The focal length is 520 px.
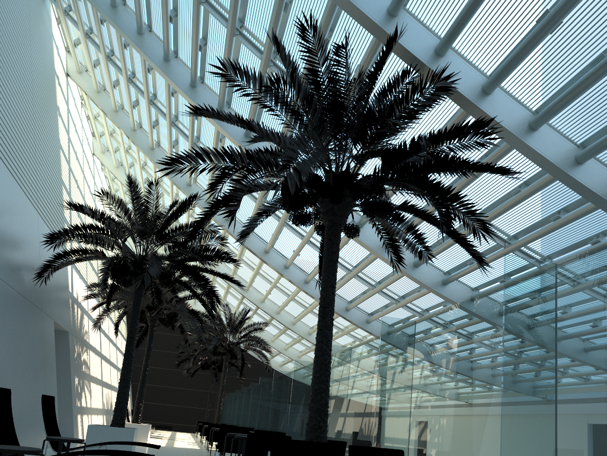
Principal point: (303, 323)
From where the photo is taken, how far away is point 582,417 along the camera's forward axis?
4.02m

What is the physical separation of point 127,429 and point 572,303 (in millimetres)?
9796

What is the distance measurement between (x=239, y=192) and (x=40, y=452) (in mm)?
3790

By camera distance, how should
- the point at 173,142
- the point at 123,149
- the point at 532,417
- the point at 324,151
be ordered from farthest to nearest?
the point at 123,149 → the point at 173,142 → the point at 324,151 → the point at 532,417

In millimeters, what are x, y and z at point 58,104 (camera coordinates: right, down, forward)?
(-8050, -7218, 16974)

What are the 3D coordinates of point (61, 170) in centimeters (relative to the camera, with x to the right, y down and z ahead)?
(-775, -491, 1655)

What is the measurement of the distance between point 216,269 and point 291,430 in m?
14.6

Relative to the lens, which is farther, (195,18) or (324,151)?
(195,18)

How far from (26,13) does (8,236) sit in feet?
23.8

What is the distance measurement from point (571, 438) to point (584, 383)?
453 mm

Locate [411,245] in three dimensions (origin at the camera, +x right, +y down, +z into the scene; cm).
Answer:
(199, -145, 955)

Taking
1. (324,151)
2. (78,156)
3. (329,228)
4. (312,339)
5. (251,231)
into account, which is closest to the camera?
(324,151)

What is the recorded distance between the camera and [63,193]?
54.5ft

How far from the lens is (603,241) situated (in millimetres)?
10002

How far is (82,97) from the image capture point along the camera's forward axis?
22309 millimetres

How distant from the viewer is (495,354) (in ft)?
17.3

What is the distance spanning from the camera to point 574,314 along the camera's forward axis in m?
4.27

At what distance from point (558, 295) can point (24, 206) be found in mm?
11544

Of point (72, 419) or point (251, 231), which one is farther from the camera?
point (72, 419)

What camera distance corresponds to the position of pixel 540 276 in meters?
4.50

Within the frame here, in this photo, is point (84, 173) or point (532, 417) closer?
point (532, 417)

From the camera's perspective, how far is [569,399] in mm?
4176

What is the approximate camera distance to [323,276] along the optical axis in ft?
25.2
